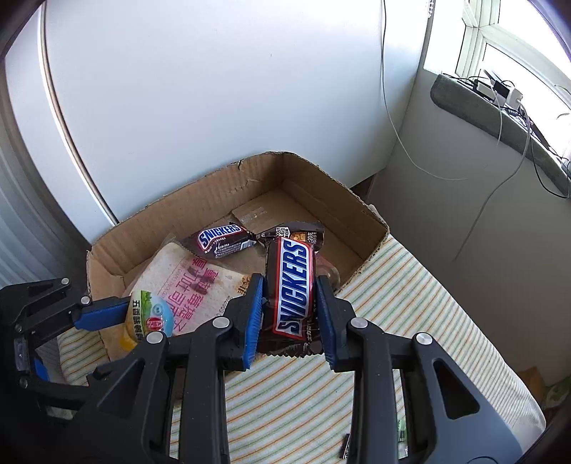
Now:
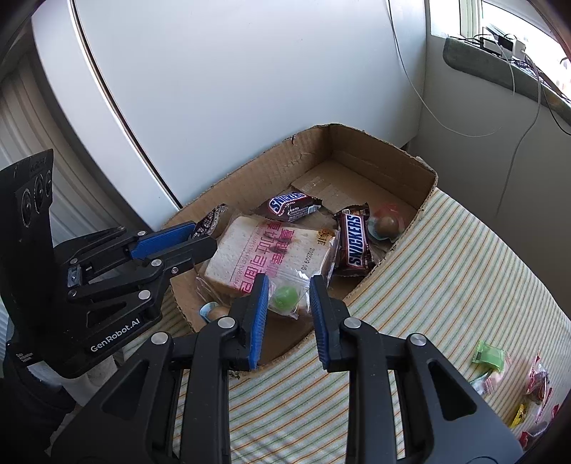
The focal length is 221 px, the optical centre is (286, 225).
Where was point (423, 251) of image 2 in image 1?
[360, 306]
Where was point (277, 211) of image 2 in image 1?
[205, 246]
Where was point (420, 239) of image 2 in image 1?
[359, 292]
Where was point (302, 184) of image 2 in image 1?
[243, 214]
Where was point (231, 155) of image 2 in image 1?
[171, 174]
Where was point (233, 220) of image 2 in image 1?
[165, 244]
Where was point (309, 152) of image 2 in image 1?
[257, 180]
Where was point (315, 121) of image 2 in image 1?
[270, 145]
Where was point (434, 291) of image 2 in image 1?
hidden
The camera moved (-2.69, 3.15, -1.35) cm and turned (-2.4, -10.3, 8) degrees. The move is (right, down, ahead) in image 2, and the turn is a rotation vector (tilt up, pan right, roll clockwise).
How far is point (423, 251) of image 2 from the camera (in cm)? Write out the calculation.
Match in image 1: (360, 306)
Lens distortion: too large to triangulate
Estimated depth ≈ 20.1 cm
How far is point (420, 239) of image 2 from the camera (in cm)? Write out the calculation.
Match in image 1: (359, 292)
Lens distortion: too large to triangulate
Estimated depth ≈ 21.0 cm
